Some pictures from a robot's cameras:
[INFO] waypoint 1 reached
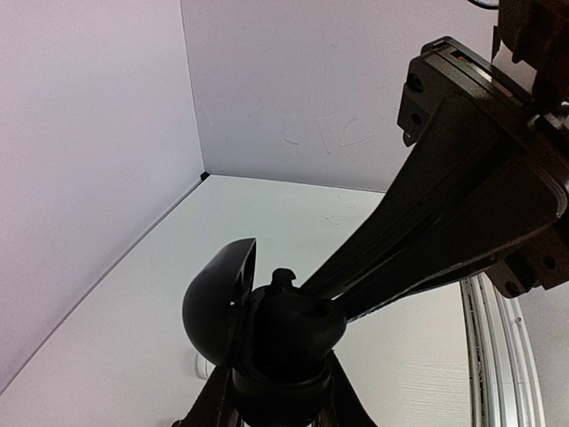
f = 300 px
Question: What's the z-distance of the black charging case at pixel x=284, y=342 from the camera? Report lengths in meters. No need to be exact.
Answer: 0.07

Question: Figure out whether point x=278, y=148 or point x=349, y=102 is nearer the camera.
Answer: point x=349, y=102

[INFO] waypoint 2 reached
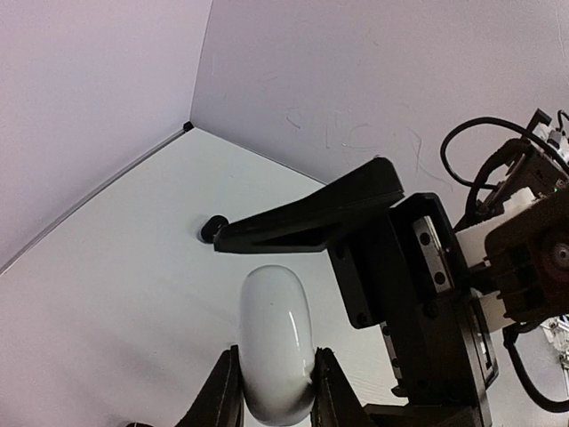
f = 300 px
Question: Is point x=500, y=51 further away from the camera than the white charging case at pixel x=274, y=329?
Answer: yes

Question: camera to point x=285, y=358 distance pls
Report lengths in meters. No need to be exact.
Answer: 0.07

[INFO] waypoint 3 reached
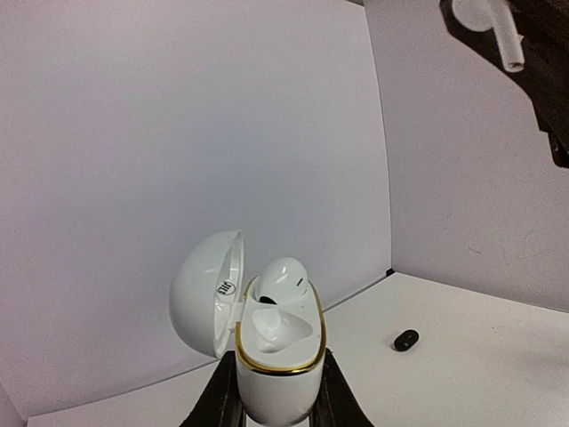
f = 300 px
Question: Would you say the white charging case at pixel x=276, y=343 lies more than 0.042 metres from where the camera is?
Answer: yes

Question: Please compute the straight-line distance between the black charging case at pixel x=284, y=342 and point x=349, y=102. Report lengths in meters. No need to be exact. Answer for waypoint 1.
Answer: 0.76

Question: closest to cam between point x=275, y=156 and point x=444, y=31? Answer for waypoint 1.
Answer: point x=444, y=31

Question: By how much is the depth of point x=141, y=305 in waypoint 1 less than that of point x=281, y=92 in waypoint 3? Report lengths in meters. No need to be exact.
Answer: 0.17

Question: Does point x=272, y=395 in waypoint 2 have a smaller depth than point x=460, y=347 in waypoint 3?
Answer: yes

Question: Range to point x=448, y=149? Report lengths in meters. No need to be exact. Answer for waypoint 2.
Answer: 0.67

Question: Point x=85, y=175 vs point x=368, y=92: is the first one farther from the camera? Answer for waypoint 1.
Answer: no

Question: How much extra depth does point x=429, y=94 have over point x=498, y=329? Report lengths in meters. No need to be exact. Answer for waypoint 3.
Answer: 0.24

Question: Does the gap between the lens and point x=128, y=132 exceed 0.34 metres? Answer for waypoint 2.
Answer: yes

